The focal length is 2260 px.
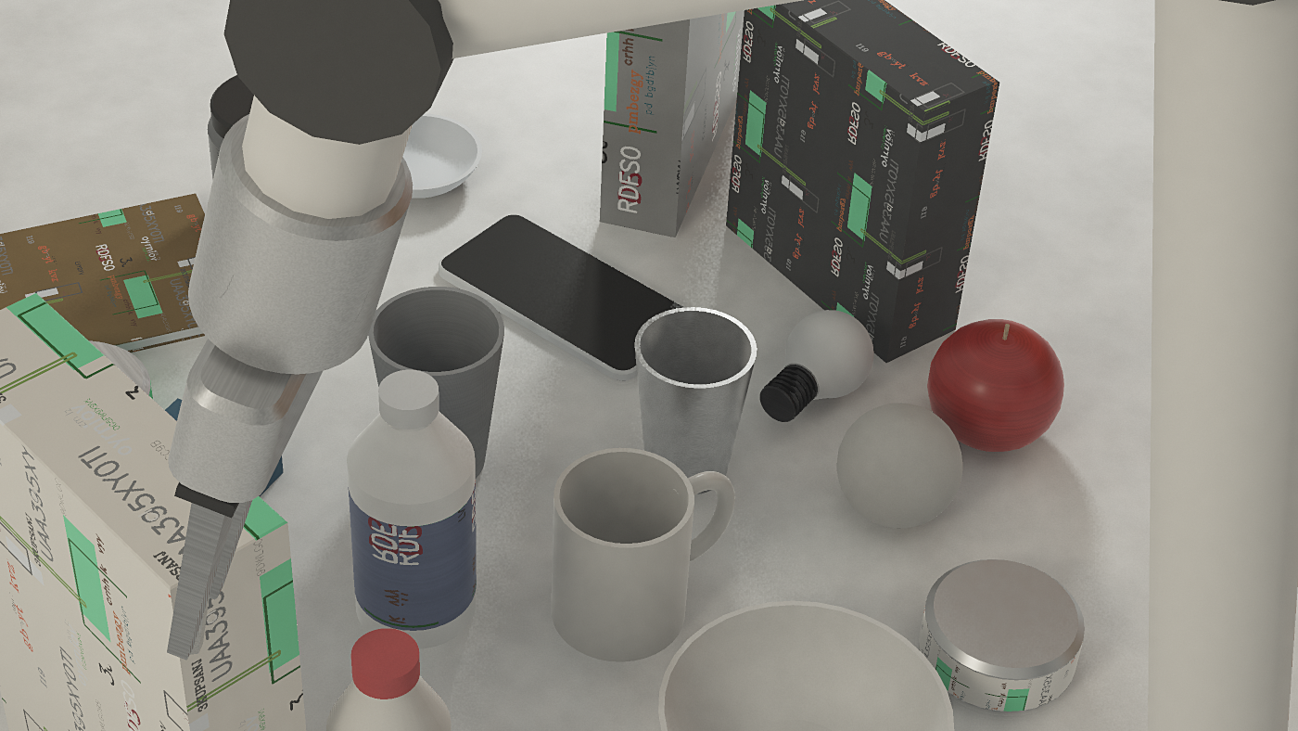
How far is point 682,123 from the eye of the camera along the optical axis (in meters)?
1.420

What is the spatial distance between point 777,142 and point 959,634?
0.364 metres

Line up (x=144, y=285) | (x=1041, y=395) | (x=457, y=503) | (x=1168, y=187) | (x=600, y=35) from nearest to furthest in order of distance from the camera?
(x=1168, y=187), (x=457, y=503), (x=1041, y=395), (x=144, y=285), (x=600, y=35)

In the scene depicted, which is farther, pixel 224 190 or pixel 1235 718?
pixel 1235 718

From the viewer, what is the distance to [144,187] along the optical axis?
1497mm

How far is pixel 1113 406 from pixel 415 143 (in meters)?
0.501

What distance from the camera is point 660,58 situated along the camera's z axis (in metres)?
1.393

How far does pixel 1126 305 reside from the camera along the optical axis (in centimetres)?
145.1

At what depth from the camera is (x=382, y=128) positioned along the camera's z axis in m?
0.638

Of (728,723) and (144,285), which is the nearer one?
(728,723)

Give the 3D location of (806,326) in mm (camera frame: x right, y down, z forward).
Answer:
(94, -24, 1349)

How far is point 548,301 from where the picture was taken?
1416 mm

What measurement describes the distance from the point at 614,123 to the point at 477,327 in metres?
0.215

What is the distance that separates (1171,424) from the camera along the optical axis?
0.684 meters

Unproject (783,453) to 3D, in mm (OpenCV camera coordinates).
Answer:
(80, 52, 1335)

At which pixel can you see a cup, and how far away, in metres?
(693, 410), 1.250 metres

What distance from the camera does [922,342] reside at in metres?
1.410

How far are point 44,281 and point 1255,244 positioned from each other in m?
0.952

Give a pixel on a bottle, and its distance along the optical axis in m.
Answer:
(413,516), 1.142 m
